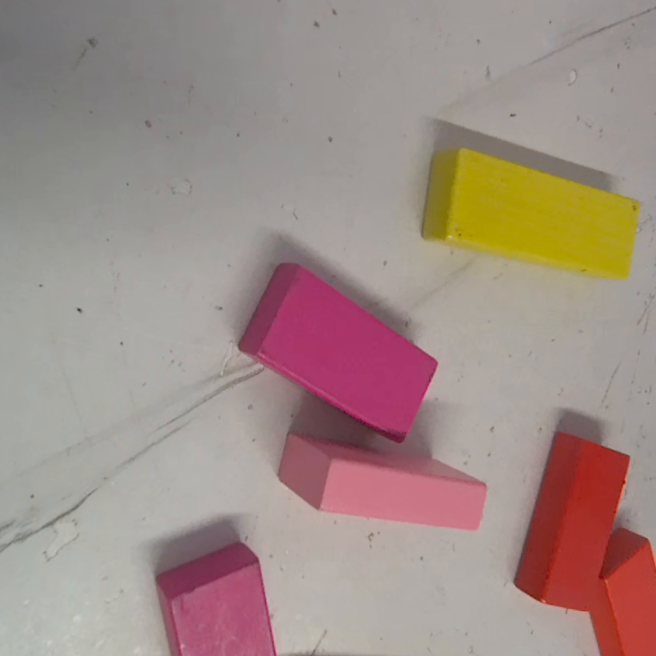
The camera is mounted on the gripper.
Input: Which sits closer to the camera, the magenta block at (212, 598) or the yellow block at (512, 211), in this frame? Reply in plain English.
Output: Between the yellow block at (512, 211) and the magenta block at (212, 598), the nearer to the camera turns out to be the magenta block.
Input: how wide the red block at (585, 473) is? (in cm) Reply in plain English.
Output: From the image, the width of the red block at (585, 473) is estimated at 3.1 centimetres.
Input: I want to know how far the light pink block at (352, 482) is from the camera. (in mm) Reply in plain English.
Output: The z-distance from the camera to the light pink block at (352, 482) is 194 millimetres.
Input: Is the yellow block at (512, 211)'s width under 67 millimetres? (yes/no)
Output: yes
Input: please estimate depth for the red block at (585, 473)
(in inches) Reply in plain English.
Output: The red block at (585, 473) lies at roughly 10.2 inches from the camera.
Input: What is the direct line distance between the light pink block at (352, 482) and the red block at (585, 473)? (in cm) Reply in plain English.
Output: The actual distance between the light pink block at (352, 482) and the red block at (585, 473) is close to 11.6 centimetres.
